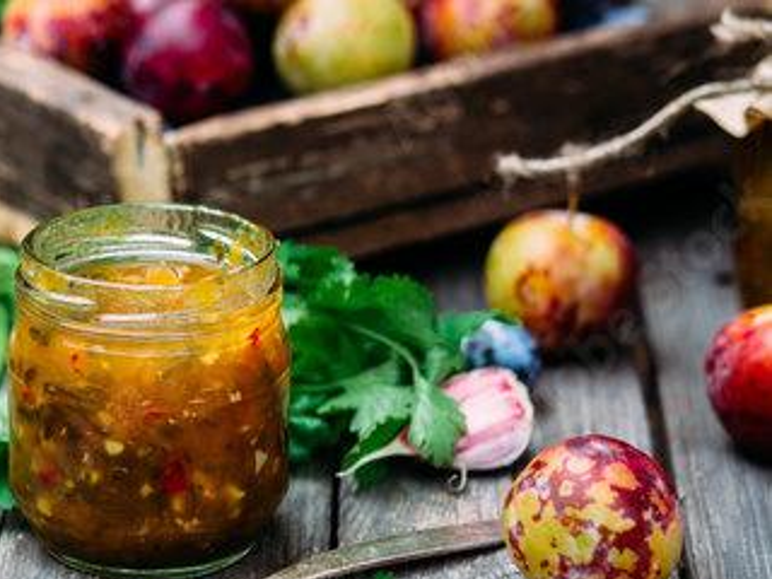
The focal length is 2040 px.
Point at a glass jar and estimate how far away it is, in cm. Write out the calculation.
Pixel: (148, 389)
Edge pixels: (148, 206), (148, 577)
Apparent span = 577 - 206 = 371 px
True span: about 9.3 cm
Distance from the camera = focal length * true span / apparent span = 2040 * 9.3 / 371 = 51.1 cm
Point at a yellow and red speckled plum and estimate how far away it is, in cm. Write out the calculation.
Pixel: (594, 524)
Edge pixels: (515, 483), (674, 565)
Apparent span = sqrt((674 - 515)^2 + (565 - 483)^2) = 179 px
True span: about 4.4 cm
Distance from the camera = focal length * true span / apparent span = 2040 * 4.4 / 179 = 50.1 cm
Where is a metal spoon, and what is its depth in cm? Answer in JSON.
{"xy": [319, 572], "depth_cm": 51.4}
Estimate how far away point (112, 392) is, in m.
0.501
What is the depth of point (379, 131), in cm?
66.3
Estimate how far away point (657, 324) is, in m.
0.667
